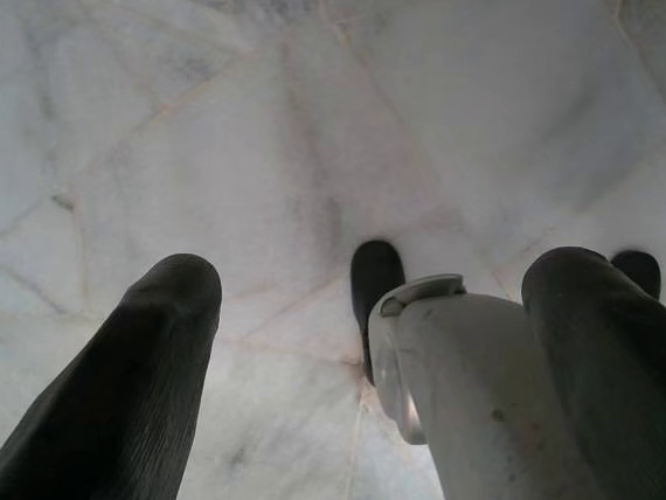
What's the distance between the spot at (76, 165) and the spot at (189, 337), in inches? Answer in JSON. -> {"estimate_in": 24.5}
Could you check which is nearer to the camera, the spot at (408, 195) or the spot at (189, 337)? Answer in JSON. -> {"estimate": "spot at (189, 337)"}
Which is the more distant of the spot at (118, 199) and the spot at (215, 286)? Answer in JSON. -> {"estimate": "spot at (118, 199)"}
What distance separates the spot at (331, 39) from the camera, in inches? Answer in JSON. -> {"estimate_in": 23.1}
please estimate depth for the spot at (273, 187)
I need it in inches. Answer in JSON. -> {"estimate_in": 23.5}
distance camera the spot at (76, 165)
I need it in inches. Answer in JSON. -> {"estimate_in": 23.9}
